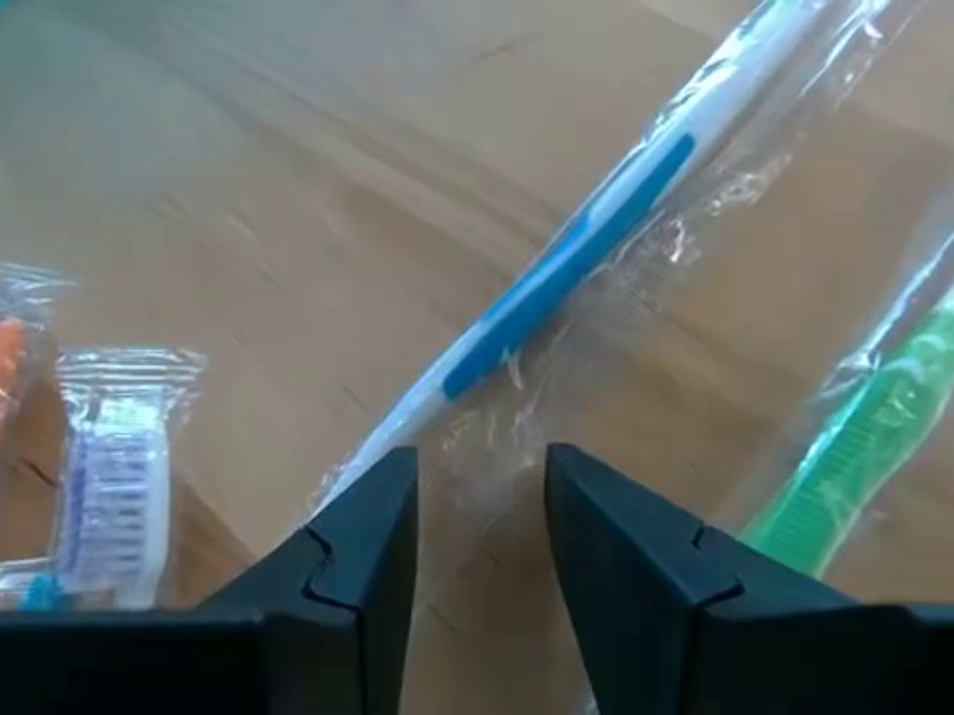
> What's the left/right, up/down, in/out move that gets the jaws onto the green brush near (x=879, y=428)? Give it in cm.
The fingertips need to go 6.0 centimeters right, 0.9 centimeters up and 0.5 centimeters back.
